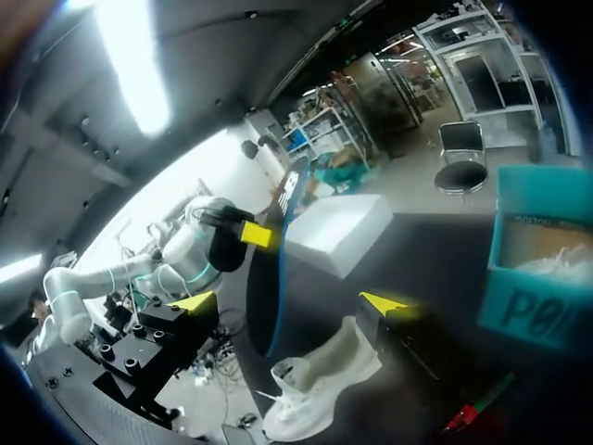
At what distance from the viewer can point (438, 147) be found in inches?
94.28

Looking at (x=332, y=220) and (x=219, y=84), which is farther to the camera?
(x=219, y=84)

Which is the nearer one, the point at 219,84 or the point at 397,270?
the point at 397,270

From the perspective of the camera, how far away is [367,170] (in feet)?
10.713

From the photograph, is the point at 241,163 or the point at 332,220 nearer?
the point at 332,220

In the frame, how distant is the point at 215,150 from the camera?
13.975ft

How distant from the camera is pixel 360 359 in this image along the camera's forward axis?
0.238m

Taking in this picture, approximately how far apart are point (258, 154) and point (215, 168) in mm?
1176

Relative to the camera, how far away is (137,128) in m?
2.514

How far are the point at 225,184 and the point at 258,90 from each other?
2444 mm

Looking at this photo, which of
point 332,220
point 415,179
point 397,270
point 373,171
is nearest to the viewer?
point 397,270

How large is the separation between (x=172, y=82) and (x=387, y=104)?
195.89 inches

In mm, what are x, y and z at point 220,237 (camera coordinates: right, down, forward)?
(-115, 21, 304)

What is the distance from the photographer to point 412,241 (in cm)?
46.4

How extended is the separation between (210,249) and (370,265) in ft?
1.350

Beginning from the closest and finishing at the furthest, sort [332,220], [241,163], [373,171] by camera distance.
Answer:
[332,220] < [373,171] < [241,163]

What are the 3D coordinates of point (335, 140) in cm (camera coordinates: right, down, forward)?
(84.2, -156.9, 334.1)

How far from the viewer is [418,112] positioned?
2.400 m

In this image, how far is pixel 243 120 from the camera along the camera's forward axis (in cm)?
448.1

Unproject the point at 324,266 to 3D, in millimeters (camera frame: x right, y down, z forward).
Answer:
(104, 127, 584)

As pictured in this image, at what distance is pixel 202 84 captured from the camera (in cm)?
267.3

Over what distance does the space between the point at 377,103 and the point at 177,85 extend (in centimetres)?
472.9

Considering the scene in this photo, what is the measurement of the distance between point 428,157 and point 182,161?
496.0 centimetres
